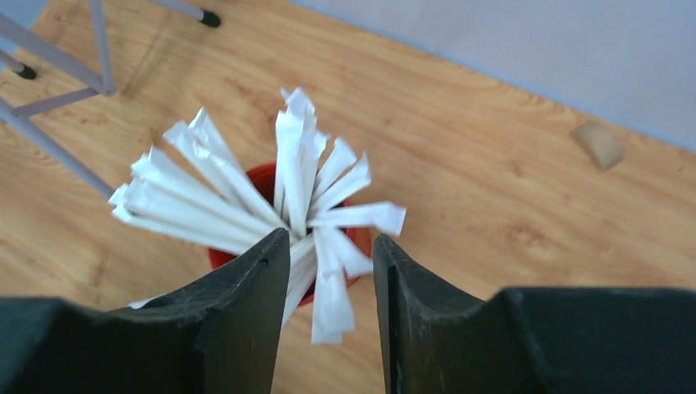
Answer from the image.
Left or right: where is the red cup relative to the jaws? Left
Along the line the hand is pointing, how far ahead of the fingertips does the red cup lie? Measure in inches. 3.7 in
